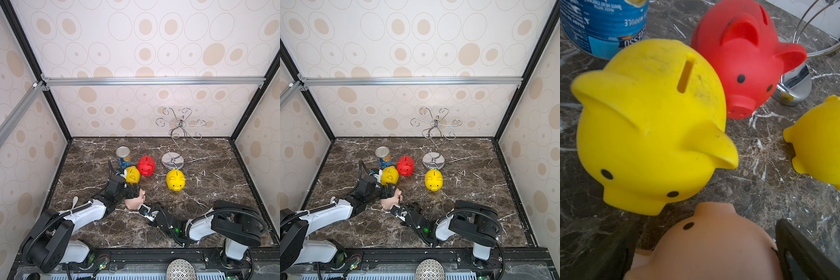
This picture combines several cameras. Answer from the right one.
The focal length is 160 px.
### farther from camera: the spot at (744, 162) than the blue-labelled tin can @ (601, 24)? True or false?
true

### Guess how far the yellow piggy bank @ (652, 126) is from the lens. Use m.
It's roughly 0.076 meters from the lens.

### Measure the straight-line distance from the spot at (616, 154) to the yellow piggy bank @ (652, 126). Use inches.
Around 0.9 inches.

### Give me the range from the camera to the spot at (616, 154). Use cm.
About 8.0 centimeters from the camera.

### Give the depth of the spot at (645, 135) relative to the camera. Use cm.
Roughly 7.6 centimeters from the viewpoint.

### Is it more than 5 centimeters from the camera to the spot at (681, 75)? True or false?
true

